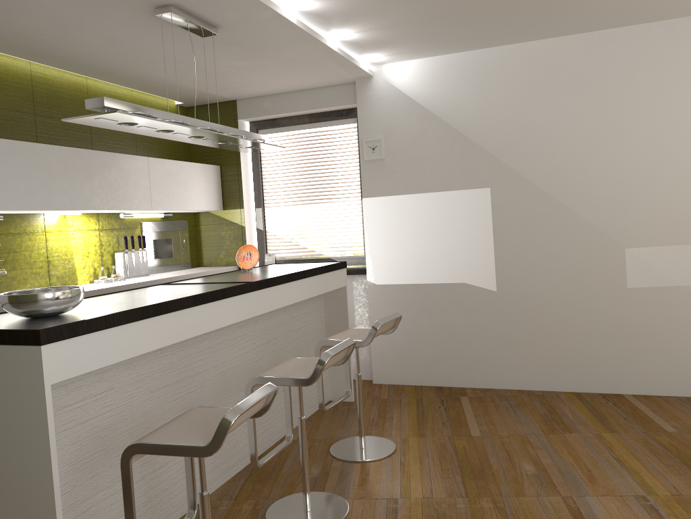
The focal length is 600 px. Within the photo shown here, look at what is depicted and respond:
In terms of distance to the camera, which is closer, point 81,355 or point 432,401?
point 81,355

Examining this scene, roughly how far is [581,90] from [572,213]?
930 mm

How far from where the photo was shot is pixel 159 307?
2.61 metres

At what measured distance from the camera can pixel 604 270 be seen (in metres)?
4.58

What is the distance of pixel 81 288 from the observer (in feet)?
8.08

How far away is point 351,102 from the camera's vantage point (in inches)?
209

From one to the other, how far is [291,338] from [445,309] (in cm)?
145

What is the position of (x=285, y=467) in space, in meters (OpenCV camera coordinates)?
(-0.36, 1.24, 3.58)

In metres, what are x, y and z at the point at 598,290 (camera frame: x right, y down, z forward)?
(1.95, 0.24, 4.60)

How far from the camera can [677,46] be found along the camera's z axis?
14.1 feet

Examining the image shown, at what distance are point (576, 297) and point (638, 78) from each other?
168 centimetres

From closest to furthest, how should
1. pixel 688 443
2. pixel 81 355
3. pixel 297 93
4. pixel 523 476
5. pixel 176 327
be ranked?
pixel 81 355, pixel 176 327, pixel 523 476, pixel 688 443, pixel 297 93

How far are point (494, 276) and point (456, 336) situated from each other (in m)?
0.60

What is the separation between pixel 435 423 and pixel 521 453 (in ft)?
2.45

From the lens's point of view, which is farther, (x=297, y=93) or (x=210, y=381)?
(x=297, y=93)

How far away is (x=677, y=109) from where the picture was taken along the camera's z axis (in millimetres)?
4325

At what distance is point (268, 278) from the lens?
3.54m

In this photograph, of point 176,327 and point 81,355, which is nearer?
point 81,355

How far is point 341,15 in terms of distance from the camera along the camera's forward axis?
3.81 m

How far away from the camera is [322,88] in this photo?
5.39 meters

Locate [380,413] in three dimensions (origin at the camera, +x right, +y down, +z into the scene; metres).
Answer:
(0.26, 1.15, 4.48)

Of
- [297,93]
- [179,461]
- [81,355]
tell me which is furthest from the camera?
[297,93]

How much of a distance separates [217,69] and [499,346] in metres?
3.13
